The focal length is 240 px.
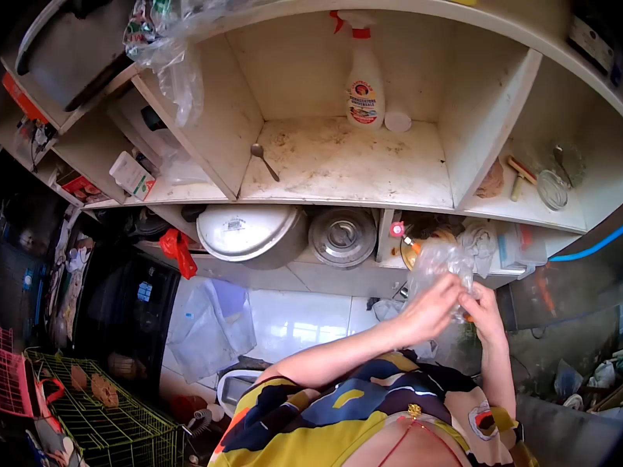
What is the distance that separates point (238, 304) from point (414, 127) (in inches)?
56.62

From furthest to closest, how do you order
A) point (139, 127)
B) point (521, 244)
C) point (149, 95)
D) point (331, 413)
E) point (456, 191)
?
point (521, 244) → point (139, 127) → point (456, 191) → point (149, 95) → point (331, 413)

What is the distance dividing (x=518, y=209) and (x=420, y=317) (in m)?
0.352

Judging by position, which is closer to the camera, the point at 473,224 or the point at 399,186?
the point at 399,186

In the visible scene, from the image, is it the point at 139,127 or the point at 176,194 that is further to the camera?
the point at 176,194

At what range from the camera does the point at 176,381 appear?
4.175 feet

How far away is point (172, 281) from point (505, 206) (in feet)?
6.273

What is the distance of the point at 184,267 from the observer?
794 millimetres

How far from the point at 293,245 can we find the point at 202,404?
130.4 cm

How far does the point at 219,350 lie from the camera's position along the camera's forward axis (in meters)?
1.379

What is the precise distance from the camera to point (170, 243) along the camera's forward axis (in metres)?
0.744

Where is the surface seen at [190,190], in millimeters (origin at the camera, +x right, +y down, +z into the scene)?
(-312, -113, 558)

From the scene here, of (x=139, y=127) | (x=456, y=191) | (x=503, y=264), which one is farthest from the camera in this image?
(x=503, y=264)

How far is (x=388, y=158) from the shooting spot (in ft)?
1.584

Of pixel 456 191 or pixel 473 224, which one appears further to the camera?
pixel 473 224

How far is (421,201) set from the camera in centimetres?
42.9

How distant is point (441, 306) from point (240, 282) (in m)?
1.195

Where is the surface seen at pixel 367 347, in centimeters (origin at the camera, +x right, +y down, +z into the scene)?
(8.7, 17.5, 33.3)

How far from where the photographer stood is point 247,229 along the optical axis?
23.92 inches

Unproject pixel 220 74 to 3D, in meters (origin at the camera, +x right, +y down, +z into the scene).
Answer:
(-0.184, -0.327, 0.385)

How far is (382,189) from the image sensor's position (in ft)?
1.498

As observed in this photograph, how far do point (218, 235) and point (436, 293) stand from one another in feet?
1.807

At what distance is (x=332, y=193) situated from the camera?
468 millimetres
